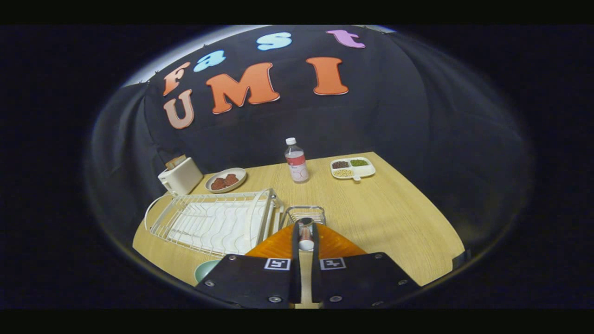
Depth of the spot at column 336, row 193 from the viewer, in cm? Estimated at 45.2 cm.
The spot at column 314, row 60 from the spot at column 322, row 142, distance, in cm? About 44.7 cm apart.
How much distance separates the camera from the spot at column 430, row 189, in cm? Close to 77.6 cm.
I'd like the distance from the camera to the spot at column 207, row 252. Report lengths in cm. Estimated at 27.7 cm.
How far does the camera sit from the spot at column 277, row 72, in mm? The camera is 504 mm from the spot at column 277, row 72.
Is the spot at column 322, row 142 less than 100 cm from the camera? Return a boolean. true
